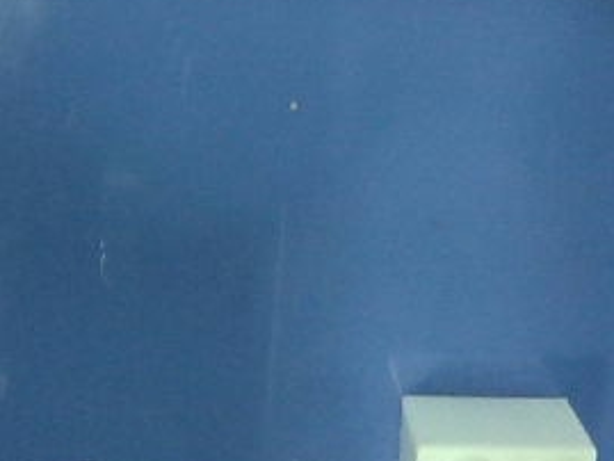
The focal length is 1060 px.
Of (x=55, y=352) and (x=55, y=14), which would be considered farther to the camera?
(x=55, y=352)

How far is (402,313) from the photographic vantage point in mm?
202

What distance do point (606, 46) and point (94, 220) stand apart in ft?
0.318

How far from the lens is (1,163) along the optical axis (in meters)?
0.188

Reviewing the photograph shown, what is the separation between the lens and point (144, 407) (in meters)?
0.205

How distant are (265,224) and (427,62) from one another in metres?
0.042

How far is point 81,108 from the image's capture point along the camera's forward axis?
18.6 cm

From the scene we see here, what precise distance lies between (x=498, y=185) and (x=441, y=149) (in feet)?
0.042

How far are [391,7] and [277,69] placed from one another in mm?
23

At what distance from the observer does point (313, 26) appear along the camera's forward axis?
18.3cm

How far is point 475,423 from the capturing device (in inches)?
7.74

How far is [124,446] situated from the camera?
20.7cm

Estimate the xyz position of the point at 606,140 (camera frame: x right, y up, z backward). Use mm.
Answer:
(54, 16, -192)

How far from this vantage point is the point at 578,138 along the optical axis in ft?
0.630

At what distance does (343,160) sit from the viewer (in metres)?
0.191

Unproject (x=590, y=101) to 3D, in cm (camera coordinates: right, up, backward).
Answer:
(5.1, 2.3, -19.0)

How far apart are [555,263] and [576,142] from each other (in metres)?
0.023

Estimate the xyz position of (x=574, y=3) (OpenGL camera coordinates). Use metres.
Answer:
(0.047, 0.040, -0.184)
